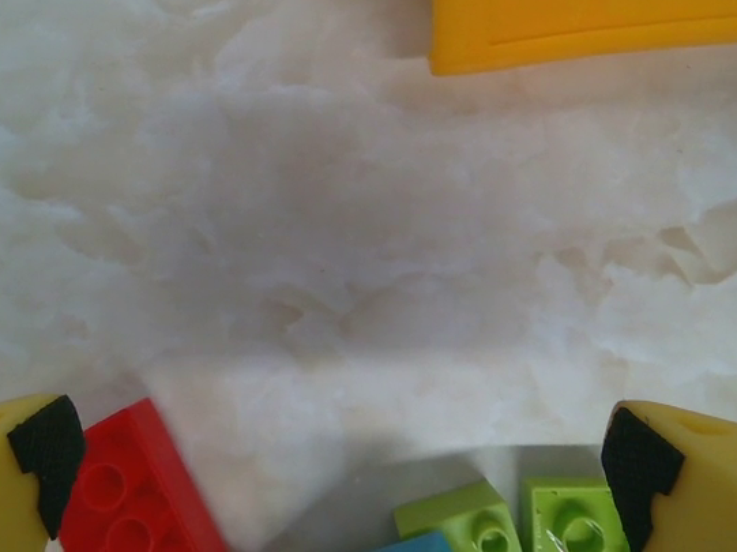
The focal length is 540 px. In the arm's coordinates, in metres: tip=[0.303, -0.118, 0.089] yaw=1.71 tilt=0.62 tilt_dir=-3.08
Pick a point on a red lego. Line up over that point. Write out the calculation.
Red lego: at (136, 503)
Going straight down, the gripper lands at: (326, 376)
Offset right in the image ≈ -0.053 m
Offset up in the image ≈ -0.033 m
Image right, in the arm's axes = (cos(yaw), sin(yaw)) = (cos(1.71), sin(1.71)) = (-0.139, 0.990)
Image up, in the arm's axes = (-sin(yaw), cos(yaw)) = (-0.990, -0.139)
Move = offset right * image right + offset up * image up = -0.053 * (-0.139, 0.990) + (-0.033) * (-0.990, -0.139) = (0.040, -0.048) m
New position = tip + move = (0.303, -0.118) + (0.040, -0.048) = (0.343, -0.166) m
Length of the move = sqrt(0.040^2 + (-0.048)^2) = 0.062 m
Lined up to begin with (within 0.02 m)? 0.062 >= 0.02, so no
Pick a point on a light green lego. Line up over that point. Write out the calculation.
Light green lego: at (473, 517)
Going straight down, the gripper lands at: (326, 376)
Offset right in the image ≈ 0.040 m
Offset up in the image ≈ -0.037 m
Image right, in the arm's axes = (cos(yaw), sin(yaw)) = (cos(1.71), sin(1.71)) = (-0.139, 0.990)
Image up, in the arm's axes = (-sin(yaw), cos(yaw)) = (-0.990, -0.139)
Move = offset right * image right + offset up * image up = 0.040 * (-0.139, 0.990) + (-0.037) * (-0.990, -0.139) = (0.031, 0.045) m
New position = tip + move = (0.303, -0.118) + (0.031, 0.045) = (0.334, -0.073) m
Length of the move = sqrt(0.031^2 + 0.045^2) = 0.055 m
Lined up to begin with (within 0.02 m)? 0.055 >= 0.02, so no
